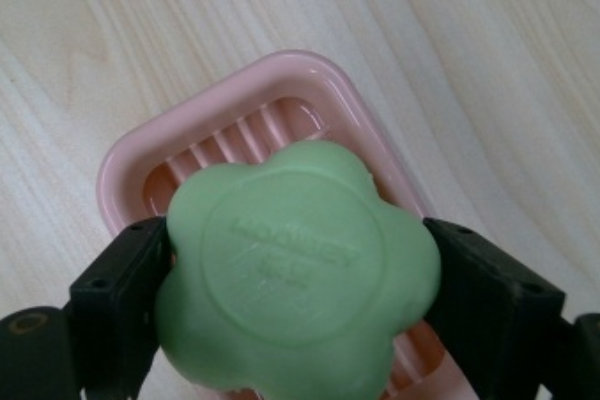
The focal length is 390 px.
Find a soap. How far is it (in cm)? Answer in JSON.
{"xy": [301, 278], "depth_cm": 7.2}
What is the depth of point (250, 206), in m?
0.076
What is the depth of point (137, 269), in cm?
7.2
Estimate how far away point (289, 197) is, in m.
0.075
